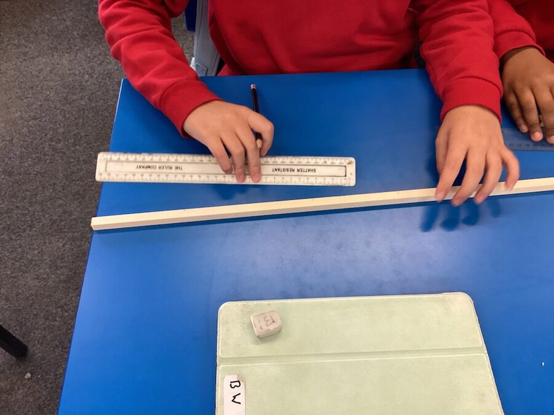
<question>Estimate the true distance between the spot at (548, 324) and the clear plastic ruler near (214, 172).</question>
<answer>404 millimeters</answer>
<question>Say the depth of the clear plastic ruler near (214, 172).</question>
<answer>626 millimeters</answer>
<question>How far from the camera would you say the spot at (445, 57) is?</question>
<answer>678 millimeters</answer>
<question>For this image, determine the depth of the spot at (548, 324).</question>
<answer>553 millimeters</answer>
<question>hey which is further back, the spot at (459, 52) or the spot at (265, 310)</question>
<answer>The spot at (459, 52)</answer>
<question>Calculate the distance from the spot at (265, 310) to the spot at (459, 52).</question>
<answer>411 millimeters</answer>
